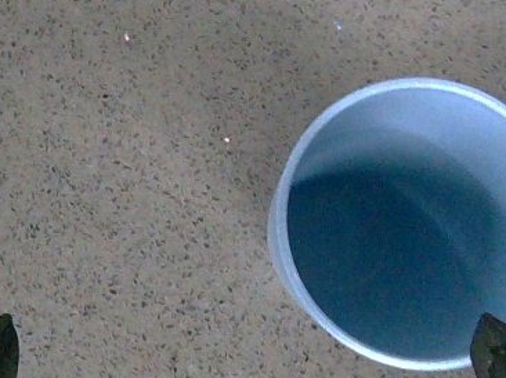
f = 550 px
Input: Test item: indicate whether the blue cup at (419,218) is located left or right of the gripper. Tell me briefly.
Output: Right, no doubt.
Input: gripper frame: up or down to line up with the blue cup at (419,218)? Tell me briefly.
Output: Shift down.
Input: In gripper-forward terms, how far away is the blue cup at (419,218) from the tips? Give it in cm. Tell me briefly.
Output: Approximately 12.8 cm.
